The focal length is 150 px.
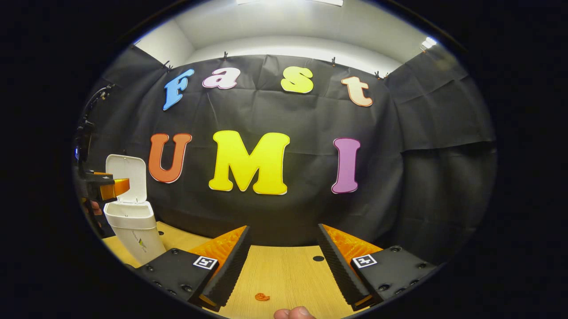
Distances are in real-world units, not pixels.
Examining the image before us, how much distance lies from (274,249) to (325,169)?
0.54 metres

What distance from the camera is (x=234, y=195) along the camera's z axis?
0.60 meters

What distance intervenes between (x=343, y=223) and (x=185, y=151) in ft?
2.97

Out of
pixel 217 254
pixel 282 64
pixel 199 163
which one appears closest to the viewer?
pixel 217 254

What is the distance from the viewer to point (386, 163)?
66.0 centimetres

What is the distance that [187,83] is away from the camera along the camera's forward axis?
607 millimetres

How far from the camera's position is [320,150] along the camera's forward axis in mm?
643

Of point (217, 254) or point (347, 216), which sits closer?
point (217, 254)

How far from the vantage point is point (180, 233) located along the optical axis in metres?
0.55

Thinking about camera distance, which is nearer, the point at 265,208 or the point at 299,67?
the point at 265,208

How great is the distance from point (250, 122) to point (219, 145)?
0.636ft

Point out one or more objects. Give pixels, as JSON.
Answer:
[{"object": "small orange scrap", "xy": [262, 297]}]

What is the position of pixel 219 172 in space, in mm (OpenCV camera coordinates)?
(-294, 43, 596)

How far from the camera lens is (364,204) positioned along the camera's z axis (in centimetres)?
64.4

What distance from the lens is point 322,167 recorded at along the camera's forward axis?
0.63m

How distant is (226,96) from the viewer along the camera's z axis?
638 millimetres

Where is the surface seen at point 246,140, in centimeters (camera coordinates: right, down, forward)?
(-17.7, -12.0, 62.5)

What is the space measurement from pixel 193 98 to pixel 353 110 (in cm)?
93.0
